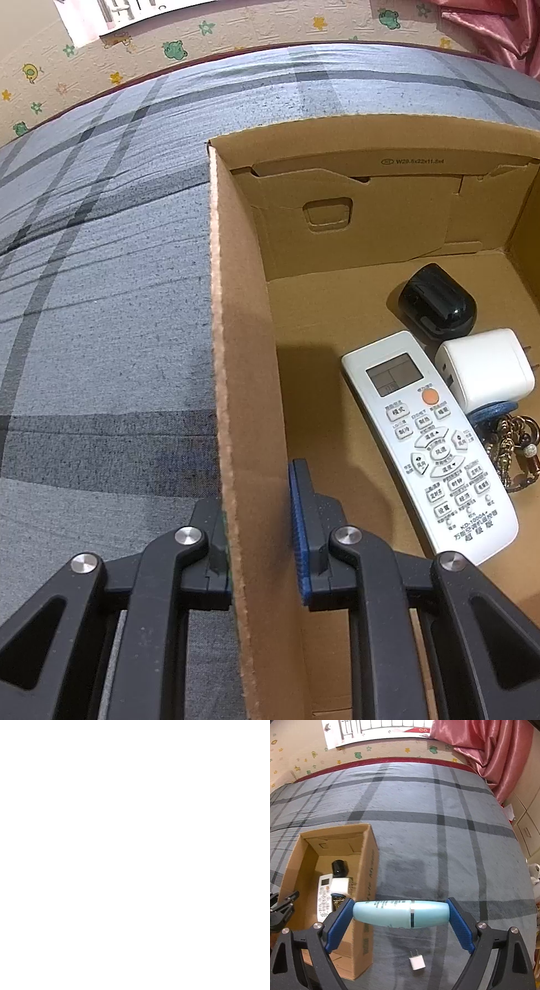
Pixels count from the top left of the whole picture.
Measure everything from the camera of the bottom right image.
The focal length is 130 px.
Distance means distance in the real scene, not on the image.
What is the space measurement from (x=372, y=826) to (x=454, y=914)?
380 millimetres

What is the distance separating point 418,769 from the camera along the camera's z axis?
2.088ft

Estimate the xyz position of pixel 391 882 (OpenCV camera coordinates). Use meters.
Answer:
(-0.034, 0.068, 0.309)

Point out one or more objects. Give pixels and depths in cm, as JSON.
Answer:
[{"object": "pale blue bottle", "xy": [400, 913], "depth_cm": 9.6}, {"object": "bedspread", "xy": [423, 836], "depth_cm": 38.6}, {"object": "cardboard box", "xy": [369, 865], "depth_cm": 25.2}]

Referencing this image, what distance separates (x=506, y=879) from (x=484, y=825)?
8.85 inches

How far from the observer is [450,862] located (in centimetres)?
33.8

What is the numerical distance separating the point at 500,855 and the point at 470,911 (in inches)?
9.04

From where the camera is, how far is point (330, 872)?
32.6 centimetres

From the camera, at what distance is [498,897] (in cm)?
27.3

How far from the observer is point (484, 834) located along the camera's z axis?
1.297 ft

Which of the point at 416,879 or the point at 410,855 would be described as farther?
the point at 410,855

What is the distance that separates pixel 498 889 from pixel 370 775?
2.613 feet

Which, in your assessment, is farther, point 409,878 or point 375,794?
point 375,794

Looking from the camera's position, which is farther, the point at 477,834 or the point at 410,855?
the point at 477,834

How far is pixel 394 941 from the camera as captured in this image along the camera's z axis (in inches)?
9.16

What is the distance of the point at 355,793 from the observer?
53.2 centimetres

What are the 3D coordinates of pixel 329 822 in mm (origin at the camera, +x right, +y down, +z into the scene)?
(-300, -133, 437)

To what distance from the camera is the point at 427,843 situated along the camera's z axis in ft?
1.220
